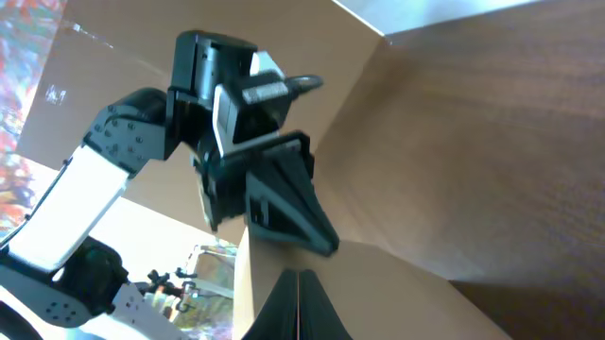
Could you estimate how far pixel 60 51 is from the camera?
2.683 ft

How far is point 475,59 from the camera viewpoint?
45.8 centimetres

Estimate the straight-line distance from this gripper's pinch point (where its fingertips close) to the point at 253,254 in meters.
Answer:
0.11

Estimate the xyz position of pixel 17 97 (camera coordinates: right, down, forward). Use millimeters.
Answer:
(-2064, -520, 2223)

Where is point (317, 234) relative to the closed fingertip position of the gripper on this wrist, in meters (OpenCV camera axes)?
(0.012, 0.010, 0.114)

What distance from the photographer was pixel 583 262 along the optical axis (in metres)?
0.23

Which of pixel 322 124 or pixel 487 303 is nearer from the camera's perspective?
pixel 487 303

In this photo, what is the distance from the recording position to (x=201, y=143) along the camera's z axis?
0.28 m

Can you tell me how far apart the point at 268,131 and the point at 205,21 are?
749 mm

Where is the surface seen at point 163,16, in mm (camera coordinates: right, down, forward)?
(-366, -409, 816)

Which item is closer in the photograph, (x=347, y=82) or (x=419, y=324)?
(x=419, y=324)

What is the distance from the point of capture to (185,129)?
301mm

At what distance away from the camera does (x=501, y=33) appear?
1.418 ft

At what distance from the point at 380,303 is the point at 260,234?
99mm

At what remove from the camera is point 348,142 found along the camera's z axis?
0.76 m

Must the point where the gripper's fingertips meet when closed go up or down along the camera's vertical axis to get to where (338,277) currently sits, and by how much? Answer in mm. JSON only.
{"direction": "down", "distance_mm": 40}

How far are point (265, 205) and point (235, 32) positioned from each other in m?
0.76

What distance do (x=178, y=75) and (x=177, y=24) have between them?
67.3cm

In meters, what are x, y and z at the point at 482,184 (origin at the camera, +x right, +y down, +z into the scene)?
(0.209, 0.018, 0.348)

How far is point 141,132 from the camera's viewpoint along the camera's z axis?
0.28 meters

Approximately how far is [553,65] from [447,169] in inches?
6.27

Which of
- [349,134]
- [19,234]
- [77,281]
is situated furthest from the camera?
[349,134]

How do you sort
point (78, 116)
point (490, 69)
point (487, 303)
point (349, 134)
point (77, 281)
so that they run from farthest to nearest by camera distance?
1. point (78, 116)
2. point (349, 134)
3. point (490, 69)
4. point (77, 281)
5. point (487, 303)

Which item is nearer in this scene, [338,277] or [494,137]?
[338,277]

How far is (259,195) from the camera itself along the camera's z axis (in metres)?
0.23

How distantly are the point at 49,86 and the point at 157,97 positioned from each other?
0.78 metres

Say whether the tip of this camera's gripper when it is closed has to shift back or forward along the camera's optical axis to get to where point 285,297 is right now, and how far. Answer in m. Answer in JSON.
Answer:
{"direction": "back", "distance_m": 0.023}
